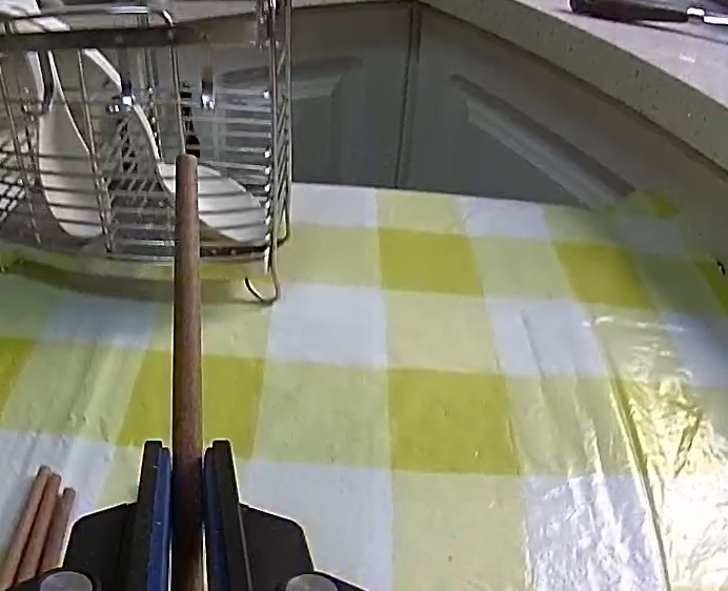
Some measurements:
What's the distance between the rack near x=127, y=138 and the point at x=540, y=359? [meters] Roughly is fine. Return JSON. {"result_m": 0.23}
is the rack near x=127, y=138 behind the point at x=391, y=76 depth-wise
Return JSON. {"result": false}
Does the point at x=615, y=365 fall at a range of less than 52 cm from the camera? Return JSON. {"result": true}
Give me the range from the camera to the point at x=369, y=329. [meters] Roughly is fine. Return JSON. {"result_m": 0.32}
